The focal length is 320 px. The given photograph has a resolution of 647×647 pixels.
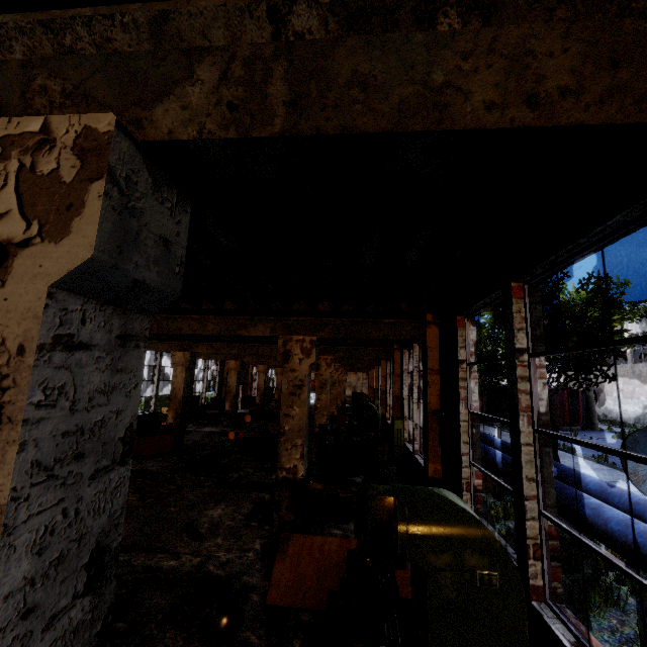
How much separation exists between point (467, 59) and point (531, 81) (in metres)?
0.23

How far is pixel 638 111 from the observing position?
3.63 feet

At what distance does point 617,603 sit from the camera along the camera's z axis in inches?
185

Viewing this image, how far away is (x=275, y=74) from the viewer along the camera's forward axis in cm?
120

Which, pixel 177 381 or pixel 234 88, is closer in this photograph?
pixel 234 88

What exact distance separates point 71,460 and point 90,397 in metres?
0.22

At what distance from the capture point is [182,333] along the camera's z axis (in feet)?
24.6

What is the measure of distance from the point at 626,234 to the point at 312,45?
263 cm

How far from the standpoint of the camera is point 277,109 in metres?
1.22

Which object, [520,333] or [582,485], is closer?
[520,333]

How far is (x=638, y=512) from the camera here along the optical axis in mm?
5492

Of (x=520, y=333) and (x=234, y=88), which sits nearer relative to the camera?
(x=234, y=88)

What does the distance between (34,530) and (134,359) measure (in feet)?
2.21

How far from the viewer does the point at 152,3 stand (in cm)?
116

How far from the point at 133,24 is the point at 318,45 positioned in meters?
0.68

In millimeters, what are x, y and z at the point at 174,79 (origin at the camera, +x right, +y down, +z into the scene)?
(-570, -933, 1236)

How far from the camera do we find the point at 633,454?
214cm

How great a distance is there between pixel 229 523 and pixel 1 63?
756 cm

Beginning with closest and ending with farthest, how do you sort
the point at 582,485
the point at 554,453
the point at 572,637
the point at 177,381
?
the point at 572,637 → the point at 582,485 → the point at 554,453 → the point at 177,381

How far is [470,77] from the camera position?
1.14 metres

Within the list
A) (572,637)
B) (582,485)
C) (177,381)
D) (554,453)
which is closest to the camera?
(572,637)

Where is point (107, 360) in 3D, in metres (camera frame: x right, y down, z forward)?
(-0.88, 0.15, 1.33)

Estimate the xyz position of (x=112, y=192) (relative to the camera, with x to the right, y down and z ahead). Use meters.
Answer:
(-0.75, -0.46, 1.15)
